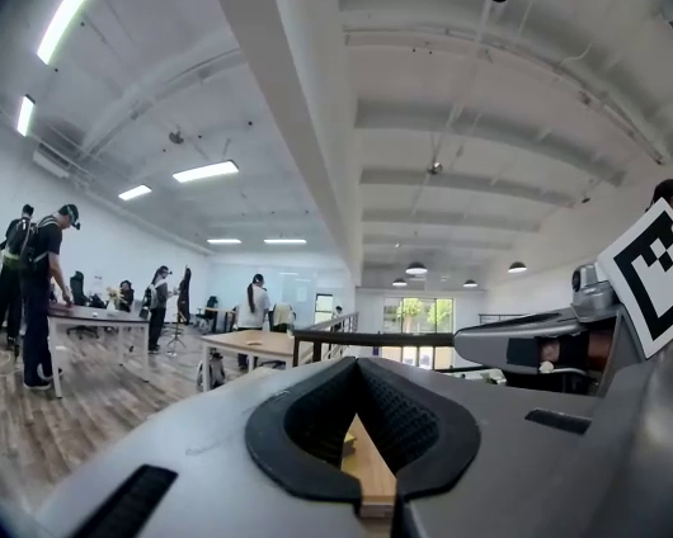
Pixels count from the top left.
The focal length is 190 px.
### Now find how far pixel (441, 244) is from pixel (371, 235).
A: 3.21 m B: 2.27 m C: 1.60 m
B

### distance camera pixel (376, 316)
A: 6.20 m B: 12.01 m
A

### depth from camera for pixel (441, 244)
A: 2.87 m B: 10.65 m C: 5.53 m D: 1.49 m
C

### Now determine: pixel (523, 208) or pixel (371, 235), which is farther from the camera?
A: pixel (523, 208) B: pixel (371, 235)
B

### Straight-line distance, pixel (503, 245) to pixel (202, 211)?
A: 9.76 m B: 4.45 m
A

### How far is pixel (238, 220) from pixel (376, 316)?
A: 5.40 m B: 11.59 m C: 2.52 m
A

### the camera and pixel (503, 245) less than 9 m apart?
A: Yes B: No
A

